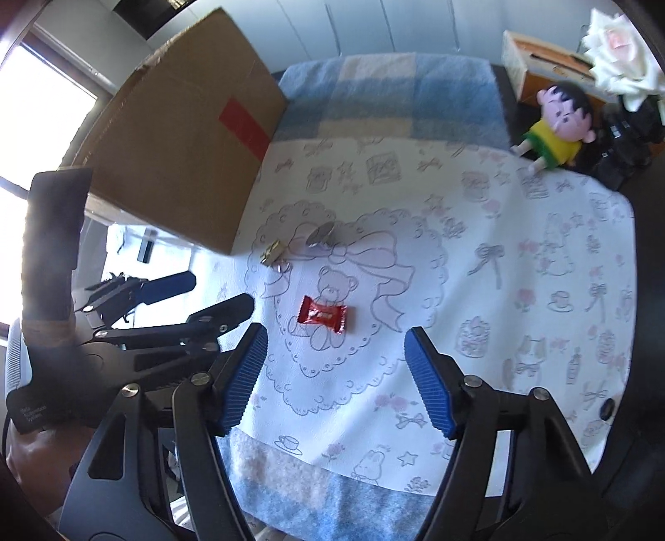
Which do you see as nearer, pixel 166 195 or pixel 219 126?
pixel 166 195

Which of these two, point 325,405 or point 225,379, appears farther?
point 325,405

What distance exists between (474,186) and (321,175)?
184 mm

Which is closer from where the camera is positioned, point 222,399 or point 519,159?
point 222,399

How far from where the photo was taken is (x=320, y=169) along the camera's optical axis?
0.311 metres

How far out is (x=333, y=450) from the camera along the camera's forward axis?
0.717ft

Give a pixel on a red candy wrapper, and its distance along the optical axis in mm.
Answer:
[324, 314], 247 mm

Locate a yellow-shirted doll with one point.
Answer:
(557,129)

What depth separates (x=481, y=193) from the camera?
0.780ft

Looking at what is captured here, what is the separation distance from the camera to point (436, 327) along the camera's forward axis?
22.3cm

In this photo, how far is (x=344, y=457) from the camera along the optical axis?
213mm

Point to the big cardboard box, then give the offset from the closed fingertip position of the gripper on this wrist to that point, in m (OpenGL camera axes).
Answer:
[187, 137], offset (-0.159, 0.171, -0.089)

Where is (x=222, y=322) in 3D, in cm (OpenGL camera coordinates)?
(-6.5, -3.5, -13.7)

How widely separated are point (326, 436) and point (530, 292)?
0.258 m

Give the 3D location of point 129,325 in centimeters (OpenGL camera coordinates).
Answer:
(-42.5, -12.9, -39.3)

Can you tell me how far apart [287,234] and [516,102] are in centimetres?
38.5

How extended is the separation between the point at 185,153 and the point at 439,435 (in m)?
0.389

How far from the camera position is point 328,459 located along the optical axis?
217 mm

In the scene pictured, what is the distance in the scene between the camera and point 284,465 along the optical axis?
230 mm

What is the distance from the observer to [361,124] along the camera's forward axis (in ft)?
1.021
